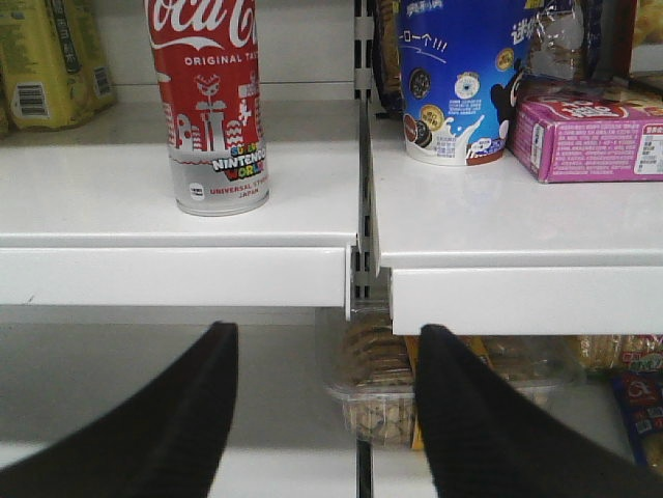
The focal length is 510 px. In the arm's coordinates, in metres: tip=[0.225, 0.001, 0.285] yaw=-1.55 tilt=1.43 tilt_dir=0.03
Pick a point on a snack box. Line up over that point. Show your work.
Snack box: at (578, 132)
Going straight down, the gripper lands at: (335, 448)
Offset right in the image ≈ 0.136 m
Offset up in the image ≈ 0.182 m
Image right, in the arm's axes = (cos(yaw), sin(yaw)) = (cos(-1.55), sin(-1.55)) = (0.021, -1.000)
Image up, in the arm's axes = (-sin(yaw), cos(yaw)) = (1.000, 0.021)
Move = offset right × image right + offset up × image up = 0.136 × (0.021, -1.000) + 0.182 × (1.000, 0.021) = (0.185, -0.132) m
Goal = tip + move = (0.225, 0.001) + (0.185, -0.132) = (0.410, -0.131) m
Distance to move = √(0.185² + (-0.132)²) = 0.227 m
Lined up already (within 0.02 m)? 0.227 ≥ 0.02, so no
